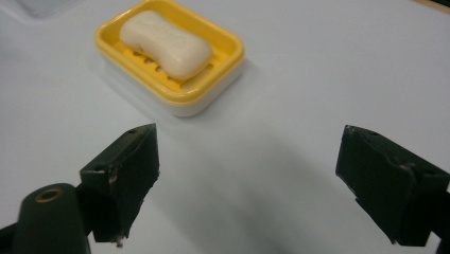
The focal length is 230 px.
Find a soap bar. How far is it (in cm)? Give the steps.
Position in the image: (180, 51)
Edge pixels: (153, 59), (176, 27)
Size in the image = √((176 - 153)² + (59 - 27)²) = 39 px
True size ≈ 3.7 cm
Distance from the camera = focal length × true size / size in the image = 230 × 3.7 / 39 = 21.8 cm
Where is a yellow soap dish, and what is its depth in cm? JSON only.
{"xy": [185, 95], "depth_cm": 18.5}
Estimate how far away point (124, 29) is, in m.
0.218
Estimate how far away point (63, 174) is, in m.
0.186
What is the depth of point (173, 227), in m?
0.170
